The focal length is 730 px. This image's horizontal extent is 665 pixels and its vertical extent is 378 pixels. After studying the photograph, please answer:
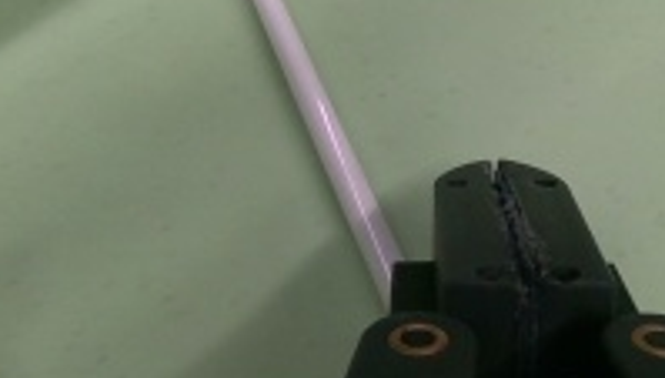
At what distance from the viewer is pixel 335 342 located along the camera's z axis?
0.112 metres

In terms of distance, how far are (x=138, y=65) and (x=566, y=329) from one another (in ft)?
0.290

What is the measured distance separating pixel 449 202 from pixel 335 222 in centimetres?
3.3

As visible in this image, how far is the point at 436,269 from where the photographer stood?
84mm

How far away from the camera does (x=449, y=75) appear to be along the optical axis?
128 mm

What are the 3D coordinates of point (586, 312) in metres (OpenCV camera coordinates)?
(0.026, 0.013, 0.071)

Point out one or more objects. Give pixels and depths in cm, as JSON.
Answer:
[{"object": "stick", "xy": [292, 61], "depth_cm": 12.9}]

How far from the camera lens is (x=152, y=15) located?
0.436ft

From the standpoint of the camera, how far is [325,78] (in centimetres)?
12.8

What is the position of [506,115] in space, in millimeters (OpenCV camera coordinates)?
(31, -13, 125)

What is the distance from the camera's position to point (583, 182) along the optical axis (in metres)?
0.120

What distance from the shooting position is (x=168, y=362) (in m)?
0.112

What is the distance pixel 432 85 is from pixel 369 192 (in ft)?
0.076

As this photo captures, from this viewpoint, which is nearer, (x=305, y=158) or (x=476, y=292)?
(x=476, y=292)

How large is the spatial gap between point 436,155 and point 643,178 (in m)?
0.036

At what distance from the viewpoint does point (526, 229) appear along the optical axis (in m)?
0.082

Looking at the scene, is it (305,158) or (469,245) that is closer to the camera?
(469,245)
